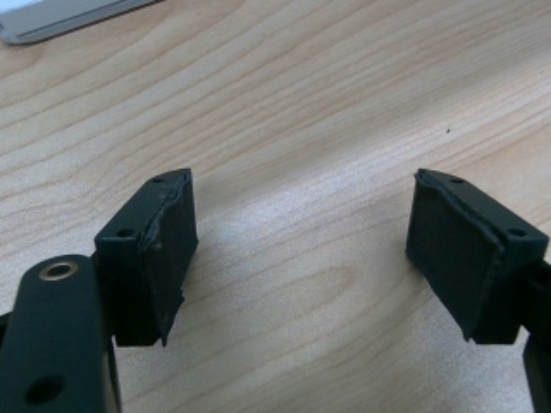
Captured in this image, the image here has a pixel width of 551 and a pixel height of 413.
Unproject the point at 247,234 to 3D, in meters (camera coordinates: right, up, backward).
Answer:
(-0.008, -0.008, -0.107)

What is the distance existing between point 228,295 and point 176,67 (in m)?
0.086

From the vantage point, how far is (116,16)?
14.9cm

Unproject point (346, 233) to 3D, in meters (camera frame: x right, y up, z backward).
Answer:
(0.021, -0.008, -0.108)

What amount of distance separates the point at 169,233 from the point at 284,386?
47 millimetres

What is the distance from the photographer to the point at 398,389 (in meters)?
0.090

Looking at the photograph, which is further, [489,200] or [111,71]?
[111,71]

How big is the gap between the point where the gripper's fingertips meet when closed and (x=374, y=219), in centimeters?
2.5

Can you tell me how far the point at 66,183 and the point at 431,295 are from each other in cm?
11.2

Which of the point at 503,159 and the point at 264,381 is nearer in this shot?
the point at 264,381

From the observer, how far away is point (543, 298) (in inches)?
2.54

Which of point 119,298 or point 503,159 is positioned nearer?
point 119,298

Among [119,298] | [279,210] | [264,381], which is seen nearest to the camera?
[119,298]

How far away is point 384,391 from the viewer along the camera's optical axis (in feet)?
0.294

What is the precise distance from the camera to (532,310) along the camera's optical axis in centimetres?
6.6

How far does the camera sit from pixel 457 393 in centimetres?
8.9

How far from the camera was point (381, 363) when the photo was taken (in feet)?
0.303

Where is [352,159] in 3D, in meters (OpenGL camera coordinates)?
(0.024, 0.015, -0.119)

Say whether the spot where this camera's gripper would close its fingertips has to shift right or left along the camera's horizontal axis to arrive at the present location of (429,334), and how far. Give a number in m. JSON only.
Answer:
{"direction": "right", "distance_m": 0.034}

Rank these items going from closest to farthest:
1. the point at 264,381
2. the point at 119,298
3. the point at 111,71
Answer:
the point at 119,298, the point at 264,381, the point at 111,71

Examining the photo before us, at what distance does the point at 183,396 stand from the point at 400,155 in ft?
0.304

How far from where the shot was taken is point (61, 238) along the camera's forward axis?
0.351 feet

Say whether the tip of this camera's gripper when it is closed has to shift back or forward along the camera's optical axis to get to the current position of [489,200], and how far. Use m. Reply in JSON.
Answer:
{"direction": "back", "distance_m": 0.030}

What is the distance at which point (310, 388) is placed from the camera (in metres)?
0.090

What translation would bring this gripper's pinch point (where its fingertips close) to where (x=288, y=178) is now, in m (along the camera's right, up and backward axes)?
(-0.002, 0.004, -0.008)

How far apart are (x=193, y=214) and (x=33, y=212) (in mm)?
54

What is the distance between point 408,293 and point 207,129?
0.080 meters
